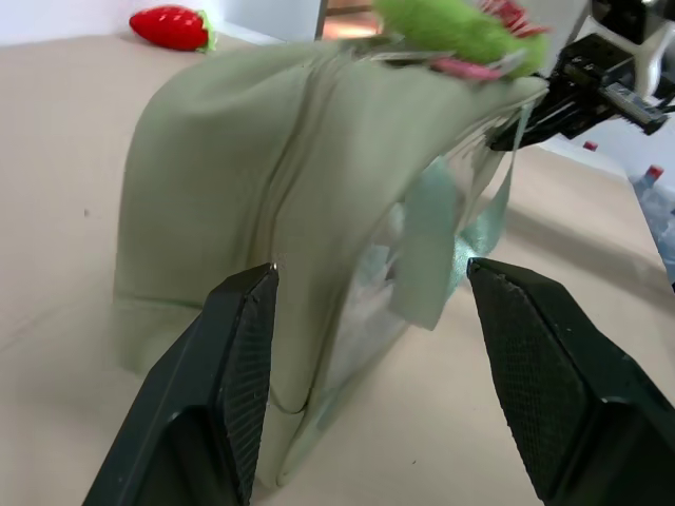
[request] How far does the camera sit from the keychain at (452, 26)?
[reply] about 6in
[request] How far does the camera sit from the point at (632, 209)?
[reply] about 21in
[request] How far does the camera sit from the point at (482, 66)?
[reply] about 6in
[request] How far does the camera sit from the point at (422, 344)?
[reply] about 10in
